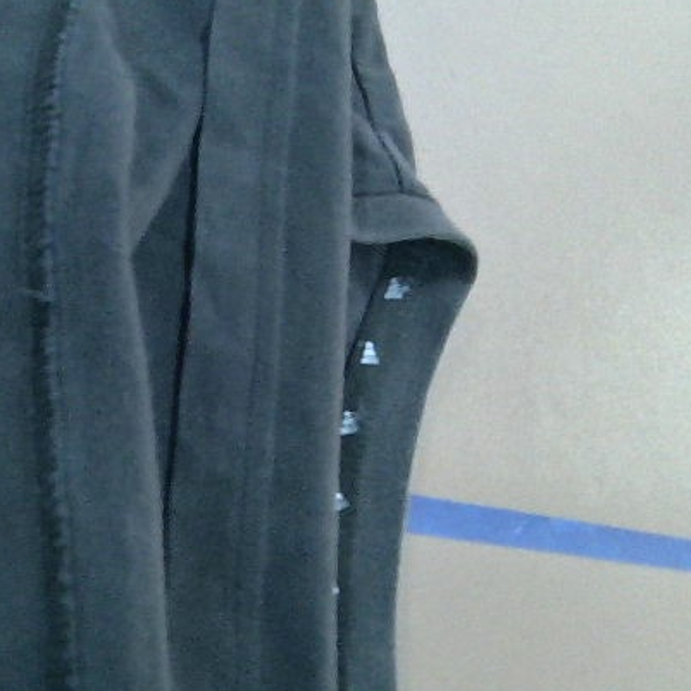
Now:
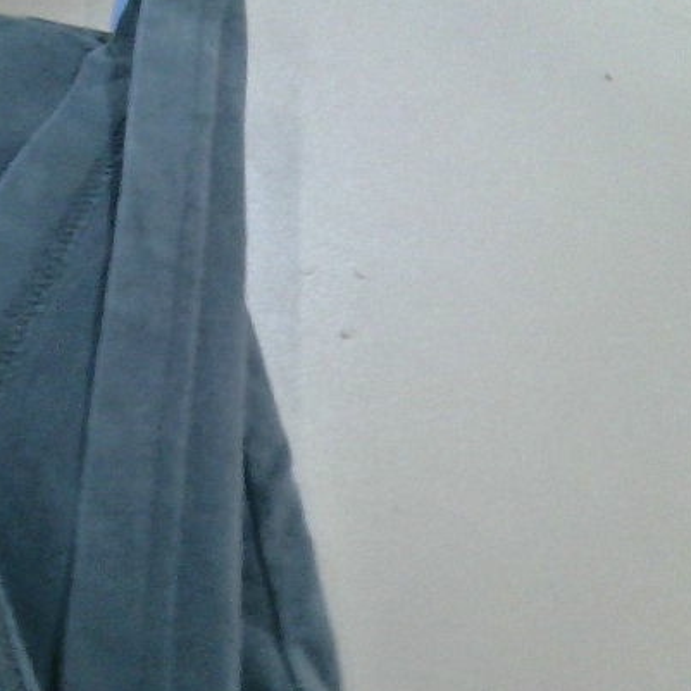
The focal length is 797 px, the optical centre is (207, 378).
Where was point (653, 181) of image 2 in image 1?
out of view
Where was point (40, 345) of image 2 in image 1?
out of view
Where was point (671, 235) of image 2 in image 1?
out of view
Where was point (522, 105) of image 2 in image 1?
out of view
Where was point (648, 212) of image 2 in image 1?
out of view
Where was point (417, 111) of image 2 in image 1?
out of view
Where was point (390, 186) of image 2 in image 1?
out of view
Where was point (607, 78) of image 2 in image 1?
out of view
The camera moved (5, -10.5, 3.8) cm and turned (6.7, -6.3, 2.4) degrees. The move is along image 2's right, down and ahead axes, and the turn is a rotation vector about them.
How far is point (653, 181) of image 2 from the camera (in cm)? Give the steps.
Same point in image 1: out of view, so can't triangulate
Estimated depth ~ 29.6 cm
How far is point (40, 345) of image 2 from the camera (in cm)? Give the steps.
Same point in image 1: out of view, so can't triangulate
Estimated depth ~ 18.0 cm
